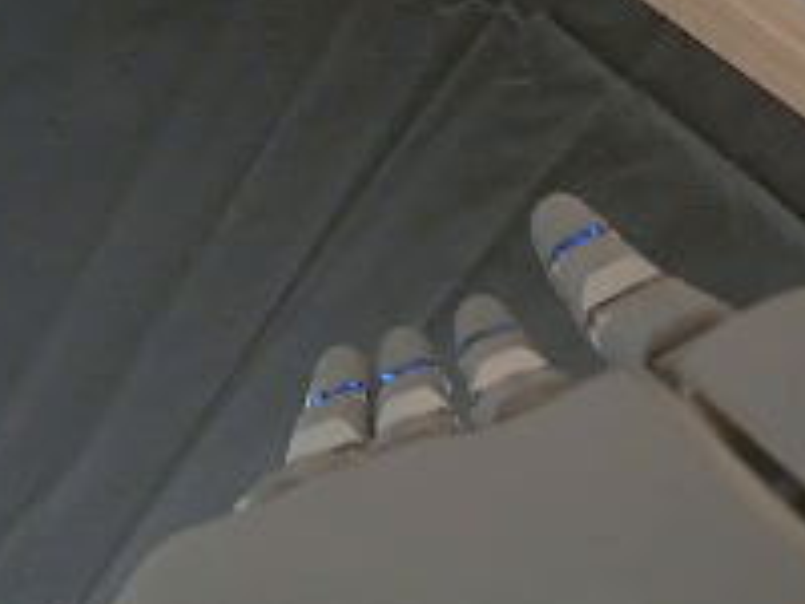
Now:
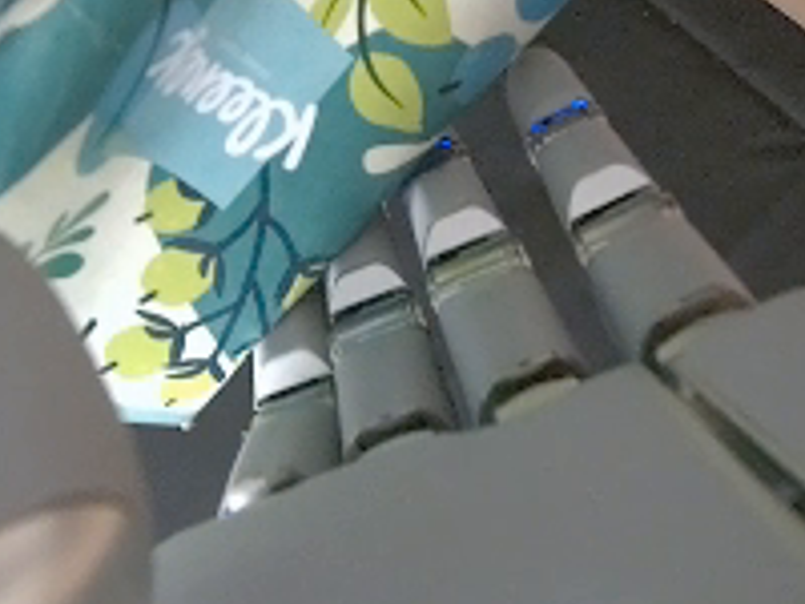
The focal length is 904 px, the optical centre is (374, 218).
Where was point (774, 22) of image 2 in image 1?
out of view
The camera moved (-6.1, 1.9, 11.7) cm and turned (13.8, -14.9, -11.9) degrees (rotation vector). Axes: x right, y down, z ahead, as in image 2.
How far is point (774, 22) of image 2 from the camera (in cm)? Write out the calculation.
In image 1: out of view, so can't triangulate
Depth ≈ 63.4 cm
